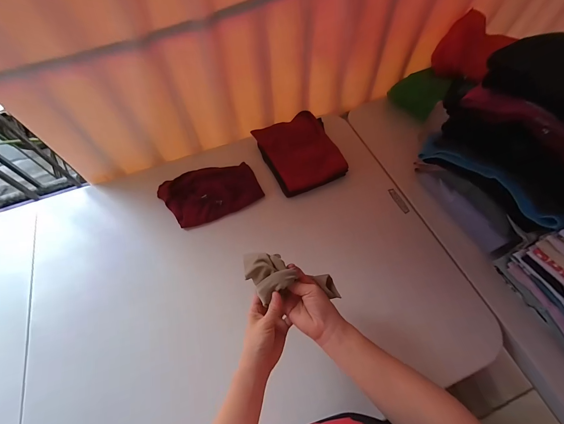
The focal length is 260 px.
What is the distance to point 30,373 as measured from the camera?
20.33 inches

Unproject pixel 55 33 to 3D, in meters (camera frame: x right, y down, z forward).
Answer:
(-0.391, -0.308, 0.455)

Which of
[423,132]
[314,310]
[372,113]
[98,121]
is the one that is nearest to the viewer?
[314,310]

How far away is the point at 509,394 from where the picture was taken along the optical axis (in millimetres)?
1050

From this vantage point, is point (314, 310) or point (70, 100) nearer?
point (314, 310)

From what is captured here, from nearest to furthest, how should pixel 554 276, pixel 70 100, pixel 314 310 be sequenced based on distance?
1. pixel 314 310
2. pixel 554 276
3. pixel 70 100

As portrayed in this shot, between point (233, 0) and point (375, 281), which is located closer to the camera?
point (233, 0)

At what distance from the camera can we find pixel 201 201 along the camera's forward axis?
2.199 ft

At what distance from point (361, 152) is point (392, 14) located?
1.162 ft

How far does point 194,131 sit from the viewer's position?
2.398ft

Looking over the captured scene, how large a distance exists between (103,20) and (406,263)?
78.8 centimetres

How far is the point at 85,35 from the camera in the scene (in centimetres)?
47.1

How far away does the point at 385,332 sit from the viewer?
24.19 inches

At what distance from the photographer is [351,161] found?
29.01 inches

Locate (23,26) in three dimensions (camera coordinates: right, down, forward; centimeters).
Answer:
(-43.0, -30.8, 43.7)

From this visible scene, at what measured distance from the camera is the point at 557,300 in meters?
0.477

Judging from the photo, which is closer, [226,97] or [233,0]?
[233,0]

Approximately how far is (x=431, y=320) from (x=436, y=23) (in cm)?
76.8

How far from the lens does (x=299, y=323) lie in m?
0.377

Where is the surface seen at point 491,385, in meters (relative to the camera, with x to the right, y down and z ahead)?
(0.877, 0.722, 1.100)

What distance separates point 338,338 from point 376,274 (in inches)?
13.17

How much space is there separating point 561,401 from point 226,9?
0.972 m

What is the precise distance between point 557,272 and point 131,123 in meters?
0.925
